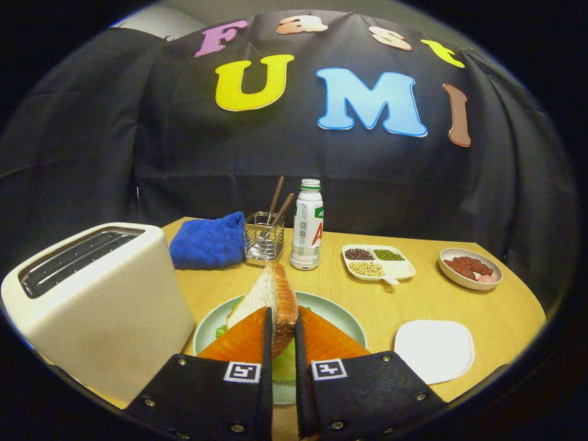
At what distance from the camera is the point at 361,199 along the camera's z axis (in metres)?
0.629

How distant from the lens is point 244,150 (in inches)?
25.55

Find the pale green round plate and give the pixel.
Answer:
(341, 310)

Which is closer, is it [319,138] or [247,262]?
[247,262]

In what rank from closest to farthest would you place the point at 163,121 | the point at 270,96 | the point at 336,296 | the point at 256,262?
the point at 336,296
the point at 256,262
the point at 270,96
the point at 163,121

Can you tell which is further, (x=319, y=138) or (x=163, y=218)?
(x=163, y=218)

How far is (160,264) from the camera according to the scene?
15.8cm

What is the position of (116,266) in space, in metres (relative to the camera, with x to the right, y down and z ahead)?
(-0.129, 0.037, 0.104)

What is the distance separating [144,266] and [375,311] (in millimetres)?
320

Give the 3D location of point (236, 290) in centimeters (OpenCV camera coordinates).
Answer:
(-9.9, 14.1, 32.6)

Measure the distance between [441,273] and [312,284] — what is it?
1.070 feet

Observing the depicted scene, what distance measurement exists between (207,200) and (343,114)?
23.39 inches

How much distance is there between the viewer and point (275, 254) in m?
0.428

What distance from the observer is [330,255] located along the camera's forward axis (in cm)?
49.8

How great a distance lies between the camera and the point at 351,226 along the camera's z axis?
0.661m

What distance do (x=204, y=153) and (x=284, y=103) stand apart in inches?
13.94

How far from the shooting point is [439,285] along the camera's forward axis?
0.339 meters

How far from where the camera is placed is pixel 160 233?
164 millimetres
